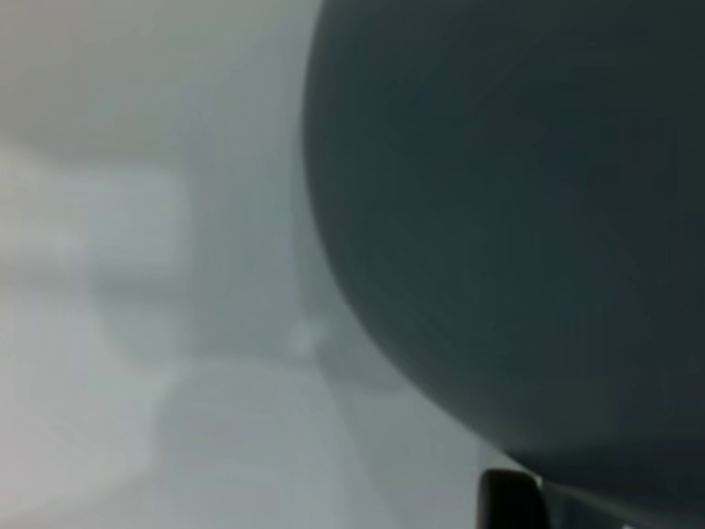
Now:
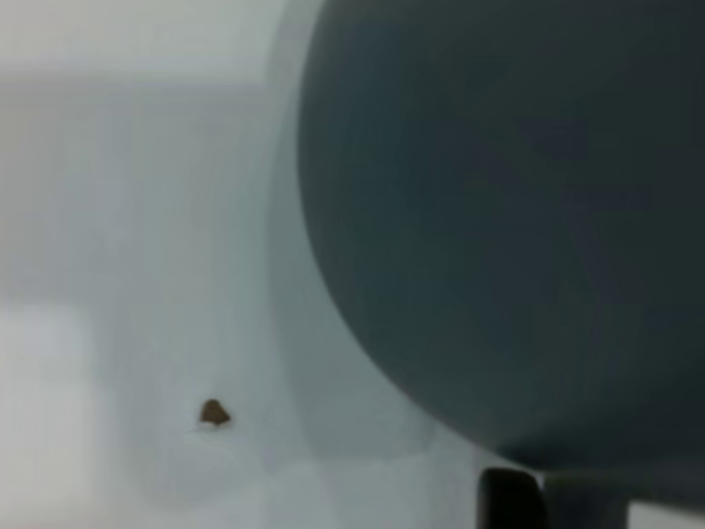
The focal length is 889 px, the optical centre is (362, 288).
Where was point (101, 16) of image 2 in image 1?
out of view
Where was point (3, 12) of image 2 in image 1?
out of view
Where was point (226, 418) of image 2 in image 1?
out of view
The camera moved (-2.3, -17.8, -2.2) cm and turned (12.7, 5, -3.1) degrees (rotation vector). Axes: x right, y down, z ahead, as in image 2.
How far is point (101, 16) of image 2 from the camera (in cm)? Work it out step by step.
Same point in image 1: out of view, so can't triangulate
Depth by eye ≈ 15.3 cm
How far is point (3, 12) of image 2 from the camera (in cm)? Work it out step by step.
Same point in image 1: out of view, so can't triangulate
Depth by eye ≈ 14.6 cm
